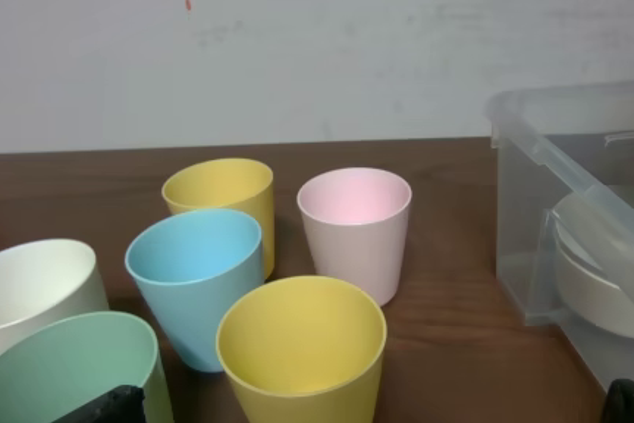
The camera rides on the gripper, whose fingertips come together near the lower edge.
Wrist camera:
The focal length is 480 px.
Approach-axis distance from fingertips to the container at (587,137), please. Answer in inches. Just the number.
=> 10.4
Which is closer to the gripper's jaws: the yellow cup at (304,328), or the green cup at (91,354)?
=> yellow cup
How much do the fingers need to go left or right to get in line with the container at (587,137)? Answer in inches. Just the number. Count right as positive.
=> +6.3
